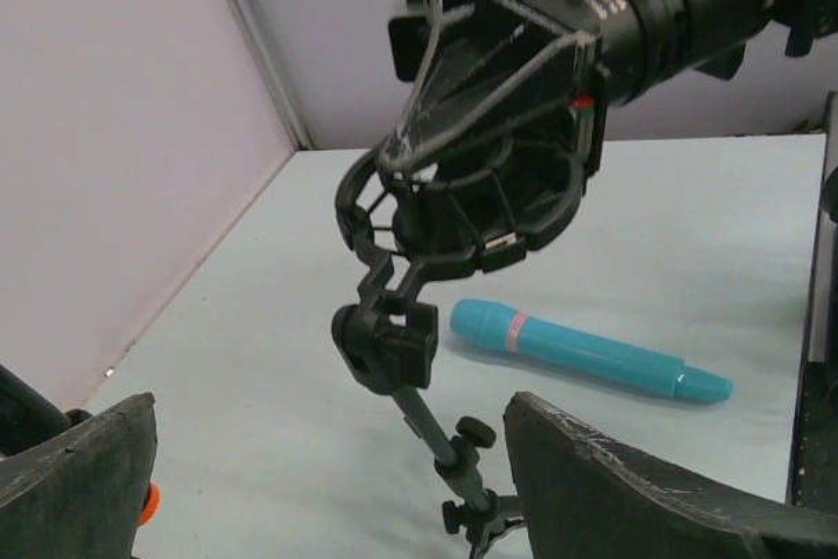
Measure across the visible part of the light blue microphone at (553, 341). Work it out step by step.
Actual size ~ 23.5 cm
Opposite edges: (451, 314), (730, 390)
Size in the image = sqrt((730 - 451)**2 + (390 - 314)**2) = 289 px
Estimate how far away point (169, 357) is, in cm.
74.7
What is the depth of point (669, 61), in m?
0.262
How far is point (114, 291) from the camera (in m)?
0.791
